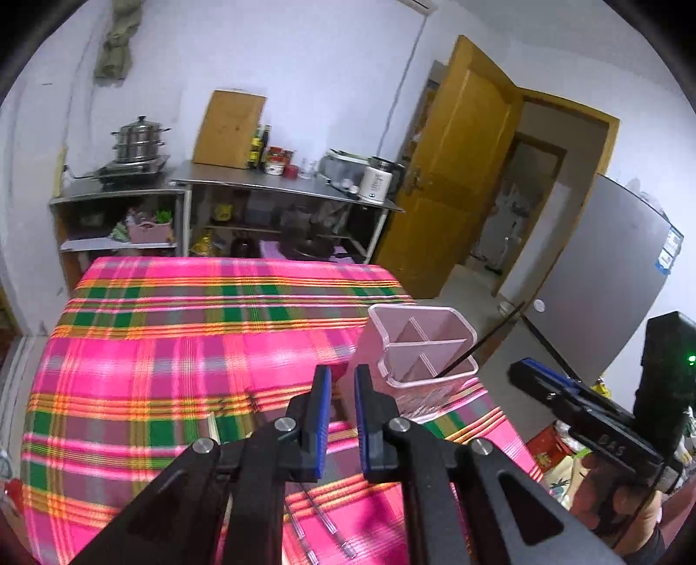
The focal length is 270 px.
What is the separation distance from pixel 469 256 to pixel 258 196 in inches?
117.87

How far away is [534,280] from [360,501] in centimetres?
305.8

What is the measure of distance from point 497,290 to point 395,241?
195.6 cm

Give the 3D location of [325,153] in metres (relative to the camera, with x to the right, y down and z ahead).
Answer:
(-0.125, -0.943, 1.479)

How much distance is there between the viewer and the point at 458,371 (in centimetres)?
35.2

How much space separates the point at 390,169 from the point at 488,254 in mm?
3030

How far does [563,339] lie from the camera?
2.755ft

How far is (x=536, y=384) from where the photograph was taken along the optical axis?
0.464 feet

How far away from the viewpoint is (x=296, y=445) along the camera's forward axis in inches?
2.93

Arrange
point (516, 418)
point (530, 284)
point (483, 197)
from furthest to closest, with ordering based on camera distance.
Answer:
point (530, 284) → point (483, 197) → point (516, 418)

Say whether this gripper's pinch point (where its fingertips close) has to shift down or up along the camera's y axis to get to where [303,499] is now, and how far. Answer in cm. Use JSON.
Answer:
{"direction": "down", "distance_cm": 17.7}

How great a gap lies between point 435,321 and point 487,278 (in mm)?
3530

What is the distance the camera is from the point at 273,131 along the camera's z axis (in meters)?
1.271

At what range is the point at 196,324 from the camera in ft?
1.243

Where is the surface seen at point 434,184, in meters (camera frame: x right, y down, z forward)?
(0.561, -0.749, 1.497)

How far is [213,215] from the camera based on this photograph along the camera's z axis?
51.80 inches

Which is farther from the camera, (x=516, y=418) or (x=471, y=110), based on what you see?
(x=471, y=110)

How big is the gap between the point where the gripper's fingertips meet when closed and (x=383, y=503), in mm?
234

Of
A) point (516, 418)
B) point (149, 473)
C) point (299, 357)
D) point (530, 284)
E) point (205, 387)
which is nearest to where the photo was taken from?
point (149, 473)

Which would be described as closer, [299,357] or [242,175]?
[299,357]

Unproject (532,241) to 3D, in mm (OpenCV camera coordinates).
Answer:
(2096, -699, 2390)

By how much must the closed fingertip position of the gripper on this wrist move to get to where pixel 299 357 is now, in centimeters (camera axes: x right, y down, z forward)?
(-6.8, 4.7, 26.6)

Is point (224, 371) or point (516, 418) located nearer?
point (224, 371)

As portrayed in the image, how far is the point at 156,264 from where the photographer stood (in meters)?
0.461

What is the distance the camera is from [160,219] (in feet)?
3.097

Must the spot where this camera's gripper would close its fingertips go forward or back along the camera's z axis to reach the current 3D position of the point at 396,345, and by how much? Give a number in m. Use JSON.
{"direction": "forward", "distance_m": 0.167}

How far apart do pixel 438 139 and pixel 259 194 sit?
43.17 inches
